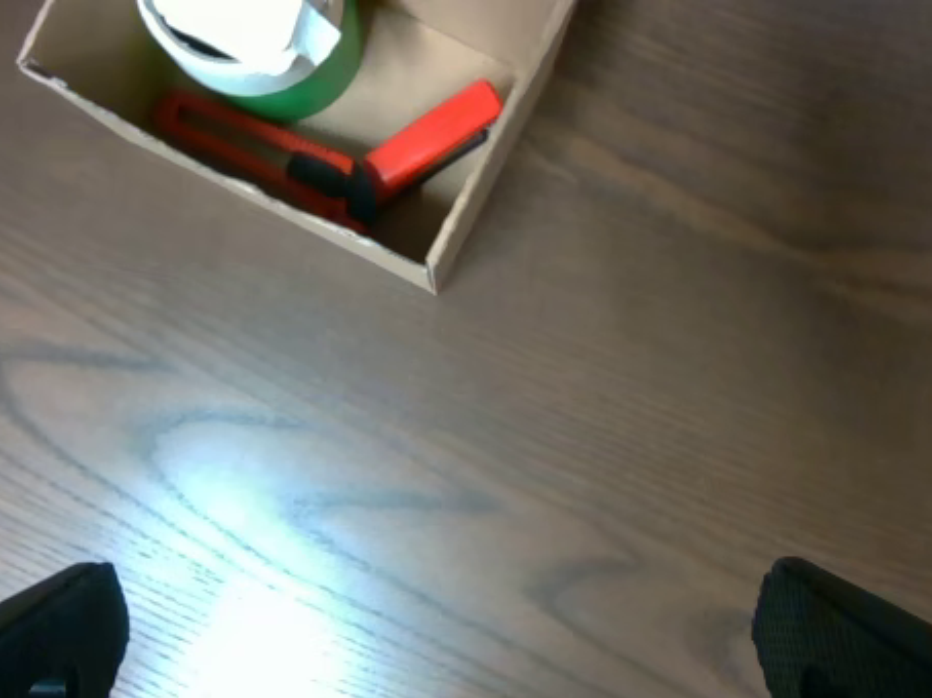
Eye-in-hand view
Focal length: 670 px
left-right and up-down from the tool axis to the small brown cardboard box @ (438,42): left 0.1 centimetres, up 8.2 centimetres
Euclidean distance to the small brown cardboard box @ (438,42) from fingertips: 34.2 centimetres
